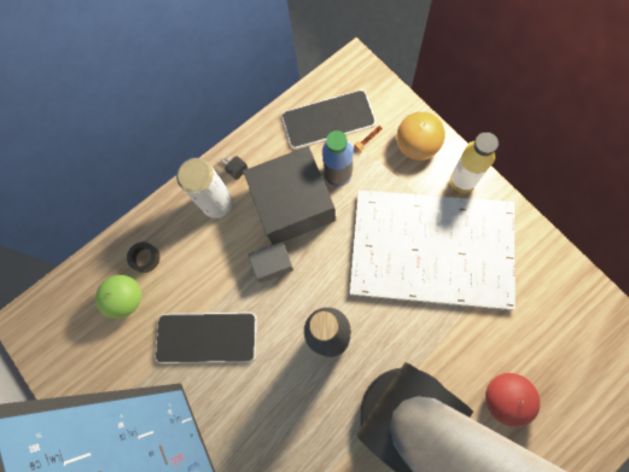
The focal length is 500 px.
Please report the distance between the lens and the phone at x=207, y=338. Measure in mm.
765 millimetres
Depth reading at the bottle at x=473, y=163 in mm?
701 millimetres
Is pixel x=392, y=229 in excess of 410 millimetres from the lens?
yes
